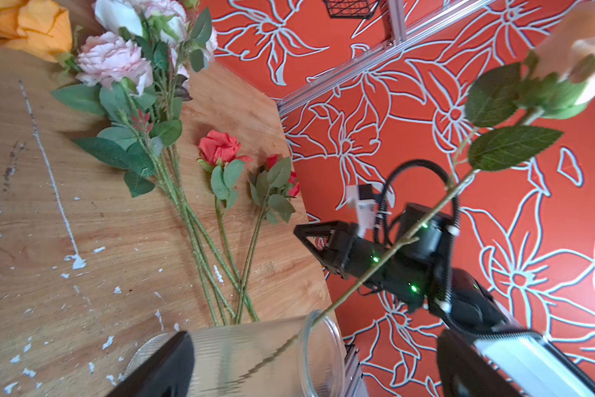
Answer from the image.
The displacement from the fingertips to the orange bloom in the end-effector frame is 25.6 centimeters to the left, 11.6 centimeters up and 21.4 centimeters forward.
